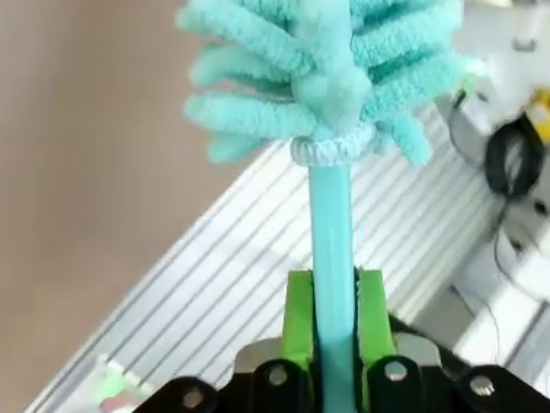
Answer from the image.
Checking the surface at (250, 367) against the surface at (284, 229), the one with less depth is the surface at (250, 367).
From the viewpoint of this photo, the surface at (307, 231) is 725 millimetres away.
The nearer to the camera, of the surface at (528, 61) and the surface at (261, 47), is the surface at (261, 47).
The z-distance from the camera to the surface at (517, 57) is 633 millimetres.
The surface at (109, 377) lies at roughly 638 millimetres from the camera.
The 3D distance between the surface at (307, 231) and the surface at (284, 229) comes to 37 millimetres.
